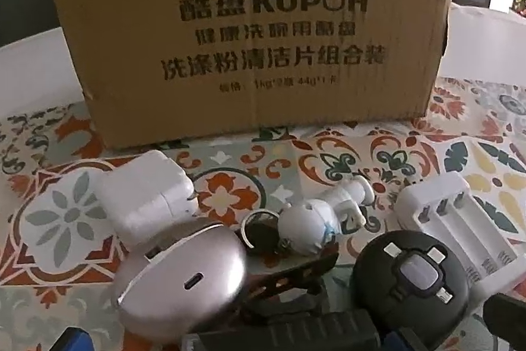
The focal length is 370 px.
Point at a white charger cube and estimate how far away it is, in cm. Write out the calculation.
Location: (144, 196)
Edge pixels: (107, 217), (186, 175)
Size in pixels = sqrt((186 - 107)**2 + (217 - 175)**2) = 89 px
True size ~ 4.4 cm
Depth = focal length * true size / size in pixels = 370 * 4.4 / 89 = 18.3 cm
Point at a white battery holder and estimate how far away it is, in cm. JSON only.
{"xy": [441, 207], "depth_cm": 17.6}
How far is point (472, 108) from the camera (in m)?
0.25
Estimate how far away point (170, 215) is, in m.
0.17
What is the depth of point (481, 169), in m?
0.21
